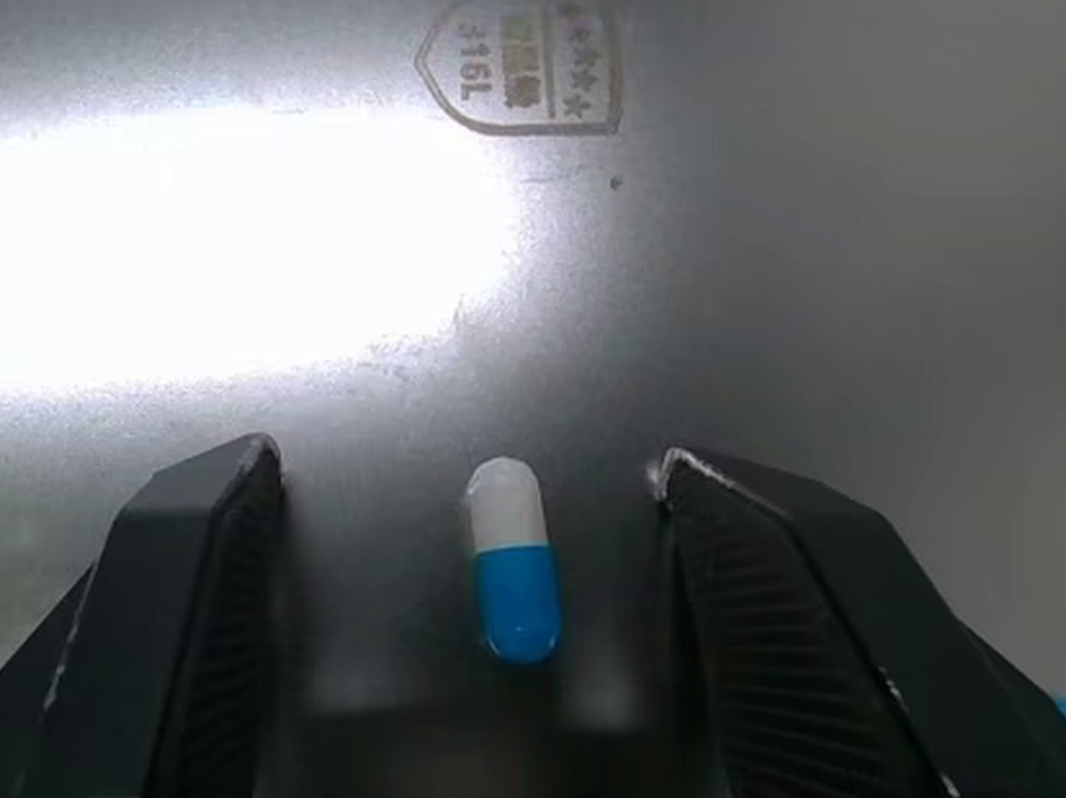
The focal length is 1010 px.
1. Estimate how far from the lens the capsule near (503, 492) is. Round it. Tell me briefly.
The capsule near (503, 492) has a depth from the camera of 11 cm.
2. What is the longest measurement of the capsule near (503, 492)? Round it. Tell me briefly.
Tip to tip, the capsule near (503, 492) measures about 2 cm.
